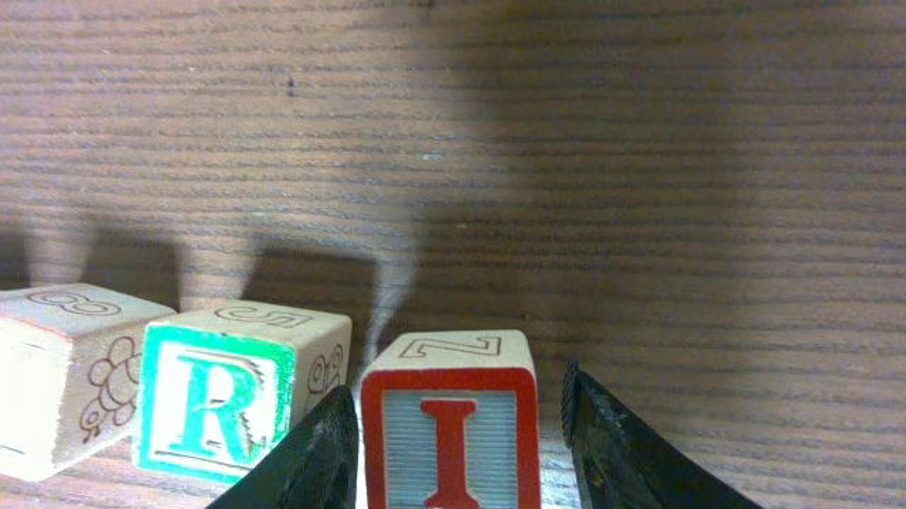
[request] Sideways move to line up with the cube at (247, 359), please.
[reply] left by 3.6cm
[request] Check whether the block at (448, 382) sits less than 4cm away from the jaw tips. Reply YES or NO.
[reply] YES
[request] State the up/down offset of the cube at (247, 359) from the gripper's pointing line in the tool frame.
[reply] up by 1.9cm
